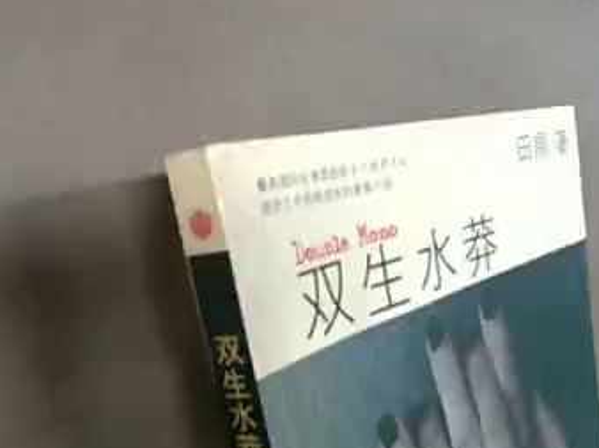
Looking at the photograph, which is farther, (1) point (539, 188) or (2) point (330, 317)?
(1) point (539, 188)

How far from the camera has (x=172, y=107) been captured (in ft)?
0.593

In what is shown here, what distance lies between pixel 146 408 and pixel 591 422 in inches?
6.80

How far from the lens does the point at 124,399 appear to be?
171 millimetres

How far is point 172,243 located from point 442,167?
7.8 cm

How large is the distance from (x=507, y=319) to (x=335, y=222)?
82mm

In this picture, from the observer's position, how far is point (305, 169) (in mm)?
161

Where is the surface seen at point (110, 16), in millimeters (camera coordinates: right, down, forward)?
(-45, -49, 173)

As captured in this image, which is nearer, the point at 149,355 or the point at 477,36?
the point at 149,355

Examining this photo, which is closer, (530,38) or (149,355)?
(149,355)

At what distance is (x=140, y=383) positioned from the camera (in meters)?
0.174

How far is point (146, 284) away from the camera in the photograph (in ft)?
0.575

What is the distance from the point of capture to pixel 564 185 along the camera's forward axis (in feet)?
0.792

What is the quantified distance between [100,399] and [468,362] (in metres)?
0.104

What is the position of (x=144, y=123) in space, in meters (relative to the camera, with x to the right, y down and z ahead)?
(-0.038, -0.025, 0.176)

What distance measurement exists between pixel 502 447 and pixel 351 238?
0.094 m

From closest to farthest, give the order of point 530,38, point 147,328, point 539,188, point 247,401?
point 247,401, point 147,328, point 539,188, point 530,38

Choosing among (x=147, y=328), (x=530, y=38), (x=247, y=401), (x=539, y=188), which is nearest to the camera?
(x=247, y=401)

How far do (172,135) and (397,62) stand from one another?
8.2cm

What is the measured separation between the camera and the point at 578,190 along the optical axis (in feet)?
0.815

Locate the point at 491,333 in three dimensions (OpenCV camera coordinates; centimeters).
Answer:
(6.0, 3.4, 21.0)

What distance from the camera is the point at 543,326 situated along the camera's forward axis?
23.1 cm

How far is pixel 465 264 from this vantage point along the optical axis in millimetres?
202
